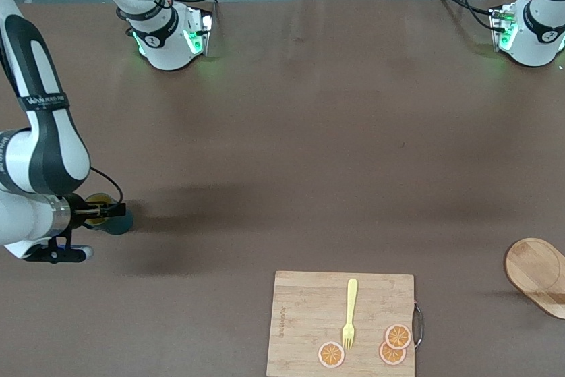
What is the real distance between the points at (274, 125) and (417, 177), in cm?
41.8
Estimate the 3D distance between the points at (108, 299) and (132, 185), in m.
0.297
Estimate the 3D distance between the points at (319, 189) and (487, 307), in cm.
50.1
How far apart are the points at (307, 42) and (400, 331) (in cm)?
85.1
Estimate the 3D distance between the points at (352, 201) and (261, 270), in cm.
28.6
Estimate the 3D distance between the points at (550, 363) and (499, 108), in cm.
66.6
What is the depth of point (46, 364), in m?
1.012
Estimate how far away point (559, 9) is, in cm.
109.0
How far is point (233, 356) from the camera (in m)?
1.015
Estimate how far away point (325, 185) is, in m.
1.162
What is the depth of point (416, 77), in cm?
127.0
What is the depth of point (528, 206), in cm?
112.4
